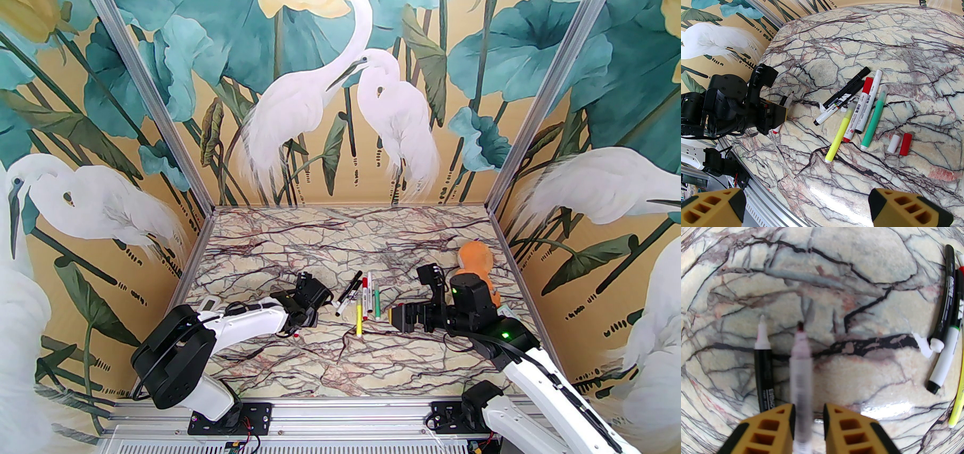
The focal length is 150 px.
Lining up the fingers on the uncapped black pen at (764, 369) means moving them 3 centimeters to the left and 1 centimeter up.
The forward distance from the fingertips along the gripper's axis to the uncapped black pen at (764, 369) is 2 centimeters.
